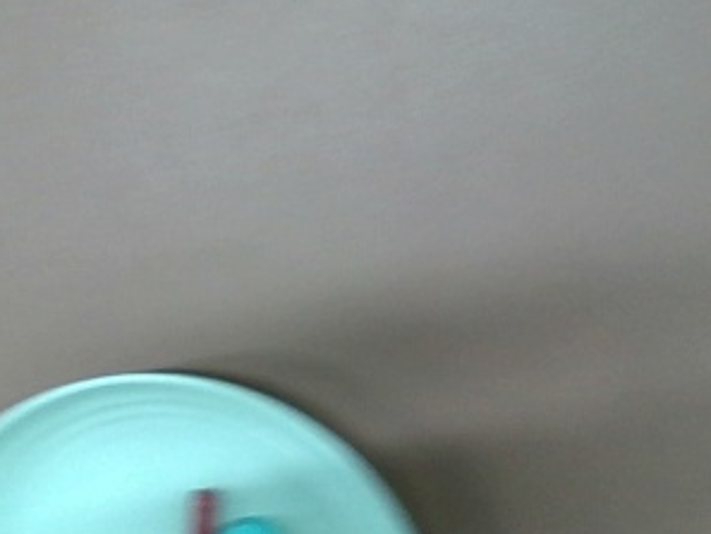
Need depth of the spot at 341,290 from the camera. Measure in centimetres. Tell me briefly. Close to 33.2 centimeters.
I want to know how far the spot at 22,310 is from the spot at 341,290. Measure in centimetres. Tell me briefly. Around 11.8 centimeters.
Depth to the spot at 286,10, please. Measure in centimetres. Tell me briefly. The spot at 286,10 sits about 32.1 centimeters away.
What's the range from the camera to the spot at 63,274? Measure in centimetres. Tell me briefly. The depth is 33.2 centimeters.
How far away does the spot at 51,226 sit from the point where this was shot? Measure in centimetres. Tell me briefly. Roughly 33.1 centimeters from the viewpoint.
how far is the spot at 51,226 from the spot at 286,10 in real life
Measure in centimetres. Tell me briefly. Close to 11.4 centimeters.
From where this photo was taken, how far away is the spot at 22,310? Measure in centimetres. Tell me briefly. 33.4 centimeters, roughly.
